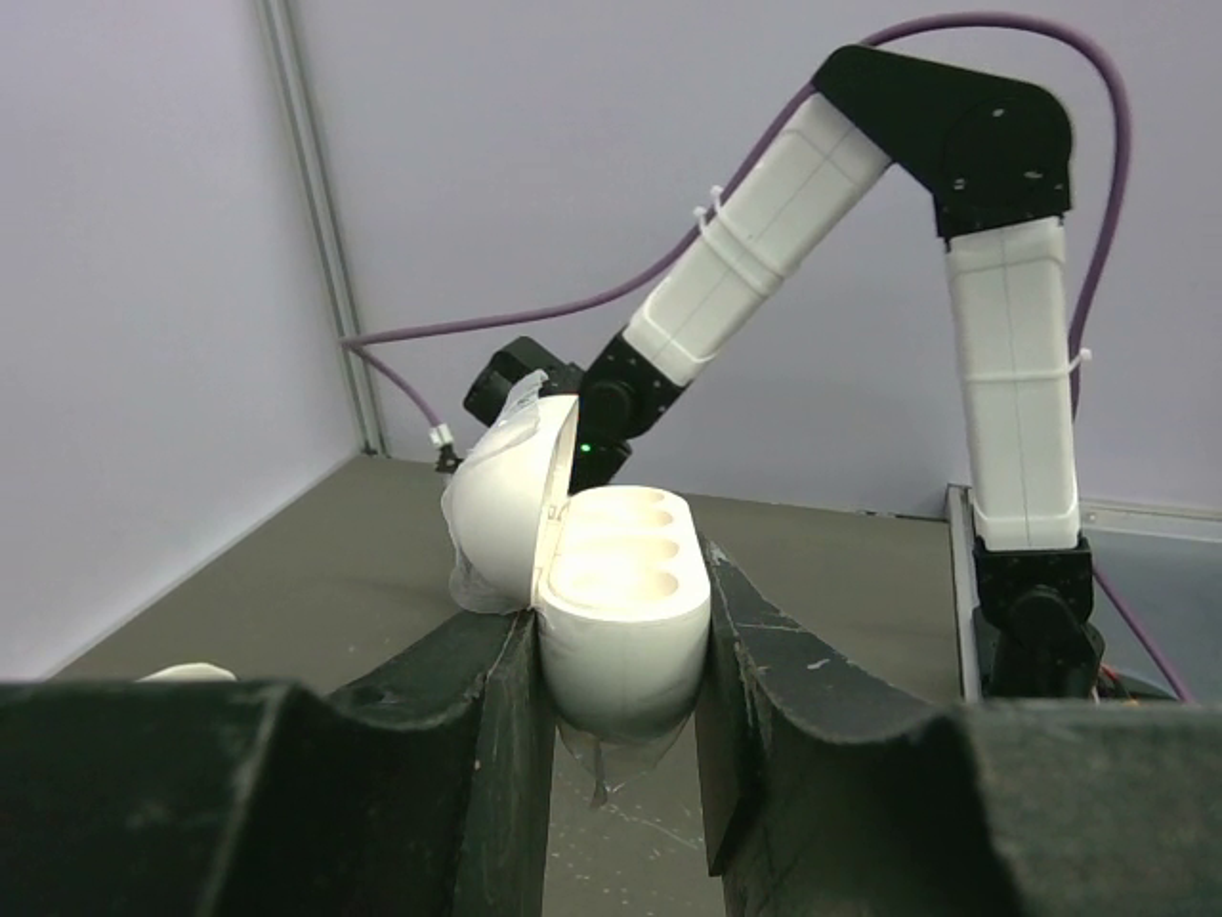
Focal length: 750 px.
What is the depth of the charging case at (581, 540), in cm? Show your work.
Real size: about 4.8 cm
Opposite edges: (515, 432), (686, 713)
Size in the image = sqrt((686 - 515)^2 + (713 - 432)^2) = 329 px
Depth = focal length * real size / size in the image = 750 * 4.8 / 329 = 10.9 cm
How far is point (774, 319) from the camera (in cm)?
77.6
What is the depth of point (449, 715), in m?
0.064
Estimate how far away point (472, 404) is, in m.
0.538
